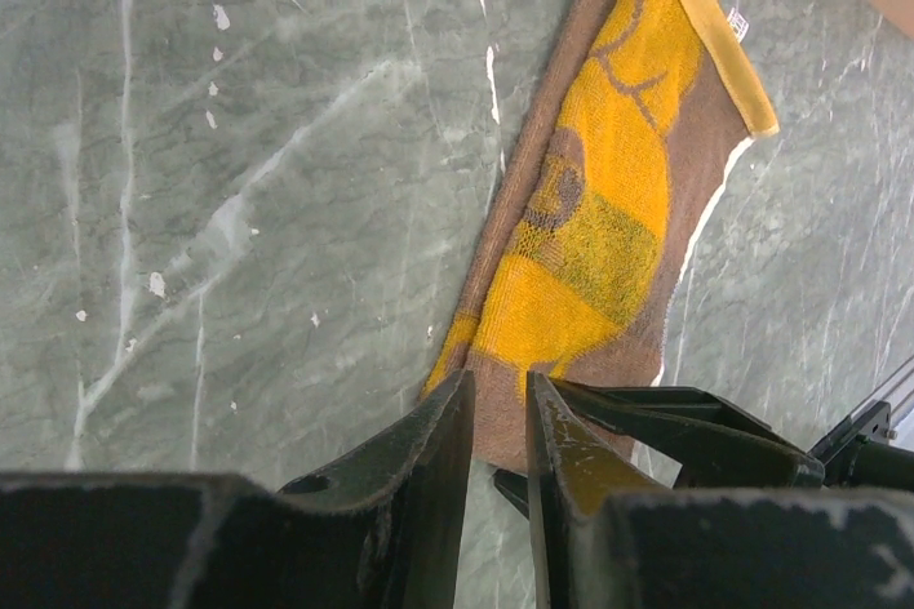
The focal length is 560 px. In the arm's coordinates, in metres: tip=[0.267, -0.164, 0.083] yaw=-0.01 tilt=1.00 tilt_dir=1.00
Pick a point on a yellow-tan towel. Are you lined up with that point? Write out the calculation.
Yellow-tan towel: pixel (649, 110)
Spot straight below the gripper: (371, 343)
Offset right in the image ≈ 0.127 m
Offset up in the image ≈ 0.101 m
Image right, in the arm's axes = (cos(yaw), sin(yaw)) = (cos(-0.01), sin(-0.01)) = (1.000, -0.010)
Image up, in the arm's axes = (-sin(yaw), cos(yaw)) = (0.010, 1.000)
Move = offset right × image right + offset up × image up = 0.127 × (1.000, -0.010) + 0.101 × (0.010, 1.000) = (0.128, 0.100) m
Target = tip + move = (0.267, -0.164) + (0.128, 0.100) = (0.395, -0.064) m
Distance to move = √(0.128² + 0.100²) = 0.162 m
Lined up (within 0.02 m)? 0.162 ≥ 0.02, so no
